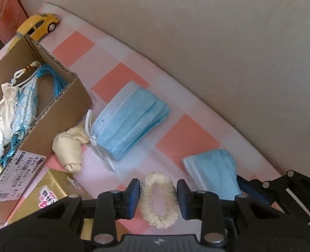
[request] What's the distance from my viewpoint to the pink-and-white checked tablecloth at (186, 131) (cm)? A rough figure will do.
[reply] I'd say 22 cm.
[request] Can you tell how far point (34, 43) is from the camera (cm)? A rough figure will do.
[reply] Depth: 19 cm.
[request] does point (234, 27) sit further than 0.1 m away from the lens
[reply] Yep.
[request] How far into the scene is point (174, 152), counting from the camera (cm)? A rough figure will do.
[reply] It's 22 cm away.
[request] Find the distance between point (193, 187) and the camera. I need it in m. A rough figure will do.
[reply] Close to 0.20 m.
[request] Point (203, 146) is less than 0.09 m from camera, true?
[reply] Nope.
